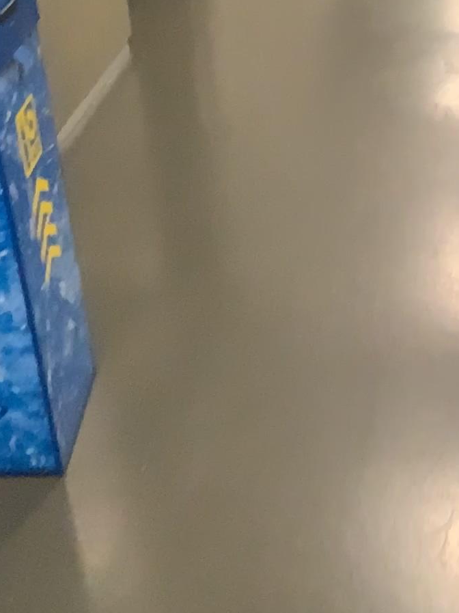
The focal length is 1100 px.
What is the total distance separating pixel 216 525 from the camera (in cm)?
207

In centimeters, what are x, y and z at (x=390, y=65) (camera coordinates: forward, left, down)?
(394, -58, -87)

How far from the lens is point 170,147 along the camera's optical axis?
3513mm

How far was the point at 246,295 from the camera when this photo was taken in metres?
2.73

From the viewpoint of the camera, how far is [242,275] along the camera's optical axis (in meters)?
2.81

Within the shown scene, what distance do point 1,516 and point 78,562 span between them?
0.72 feet

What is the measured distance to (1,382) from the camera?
2142 millimetres

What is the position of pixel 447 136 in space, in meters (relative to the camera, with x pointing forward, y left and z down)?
(3.38, -0.66, -0.52)

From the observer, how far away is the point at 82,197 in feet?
10.7

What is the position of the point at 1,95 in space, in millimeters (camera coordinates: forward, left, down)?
(1884, 400, -369)

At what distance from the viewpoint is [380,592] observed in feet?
6.27

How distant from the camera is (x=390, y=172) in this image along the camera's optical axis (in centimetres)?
321

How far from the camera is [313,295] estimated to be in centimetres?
269
